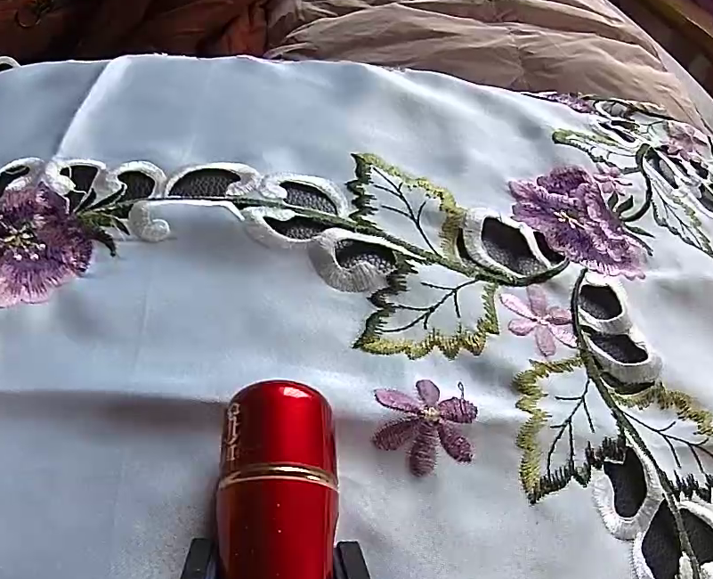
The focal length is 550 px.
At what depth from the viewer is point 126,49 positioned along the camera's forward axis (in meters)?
0.415

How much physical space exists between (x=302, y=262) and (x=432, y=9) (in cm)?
30.9

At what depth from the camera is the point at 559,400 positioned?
15.4 centimetres

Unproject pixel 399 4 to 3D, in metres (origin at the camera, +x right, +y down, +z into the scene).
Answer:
(0.040, -0.224, 0.387)

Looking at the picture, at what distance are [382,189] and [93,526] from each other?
0.149 m

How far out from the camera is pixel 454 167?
22.0 centimetres

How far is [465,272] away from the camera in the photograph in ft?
0.593

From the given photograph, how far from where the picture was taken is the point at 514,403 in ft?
0.492

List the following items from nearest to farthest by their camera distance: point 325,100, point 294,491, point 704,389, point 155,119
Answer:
point 294,491 < point 704,389 < point 155,119 < point 325,100

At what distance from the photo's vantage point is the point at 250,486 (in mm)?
101

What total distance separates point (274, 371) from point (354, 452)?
0.031 meters

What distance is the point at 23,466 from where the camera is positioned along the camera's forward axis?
0.112m

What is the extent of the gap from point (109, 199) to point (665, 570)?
0.705ft

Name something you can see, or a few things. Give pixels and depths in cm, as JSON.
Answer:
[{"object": "red tube", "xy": [277, 550], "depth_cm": 9.4}, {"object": "cloth", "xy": [99, 506], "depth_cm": 11.0}]

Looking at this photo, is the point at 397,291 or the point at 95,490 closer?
the point at 95,490

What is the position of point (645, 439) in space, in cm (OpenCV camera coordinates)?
(9.3, 4.1, 15.1)

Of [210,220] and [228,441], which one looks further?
[210,220]

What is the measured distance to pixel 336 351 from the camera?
0.495 ft
